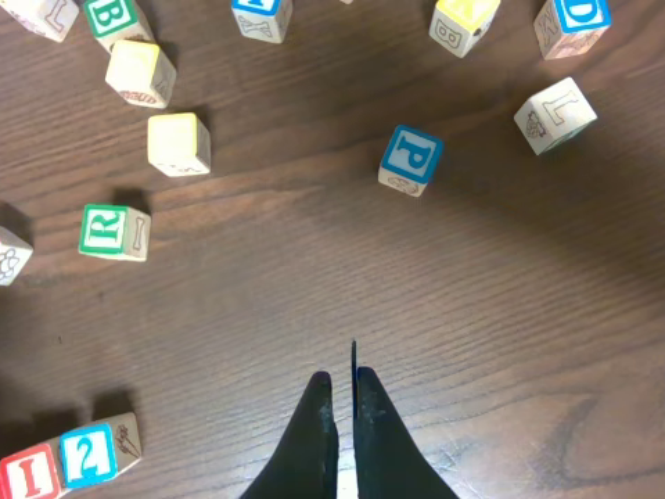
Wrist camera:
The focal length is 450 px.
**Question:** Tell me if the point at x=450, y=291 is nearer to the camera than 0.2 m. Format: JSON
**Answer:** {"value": false}

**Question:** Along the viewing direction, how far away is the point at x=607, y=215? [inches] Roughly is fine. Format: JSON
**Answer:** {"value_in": 11}

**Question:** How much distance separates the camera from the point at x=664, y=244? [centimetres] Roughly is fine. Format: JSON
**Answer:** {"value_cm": 28}

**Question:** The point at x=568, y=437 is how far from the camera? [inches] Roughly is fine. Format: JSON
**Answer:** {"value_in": 11}

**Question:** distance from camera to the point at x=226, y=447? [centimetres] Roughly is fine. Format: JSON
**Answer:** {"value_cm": 28}

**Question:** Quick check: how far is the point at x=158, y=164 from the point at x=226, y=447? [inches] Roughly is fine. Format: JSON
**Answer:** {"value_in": 7}

